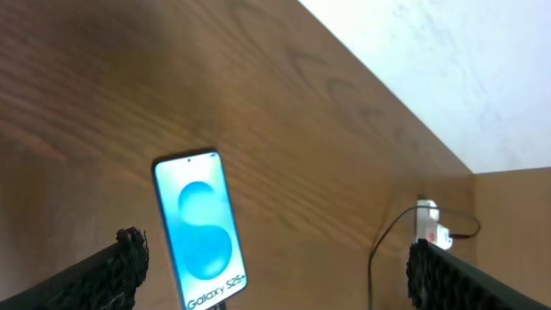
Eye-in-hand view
[INFO] less depth (pixel (320, 69) vs pixel (369, 117)): pixel (320, 69)
[INFO] less depth (pixel (18, 150) vs pixel (391, 252)): pixel (18, 150)
[INFO] less depth (pixel (207, 157) vs pixel (283, 47)): pixel (207, 157)
[INFO] pixel (501, 171) depth from viewpoint: 927 mm
[INFO] distance between pixel (391, 252) and pixel (207, 157): 425 mm
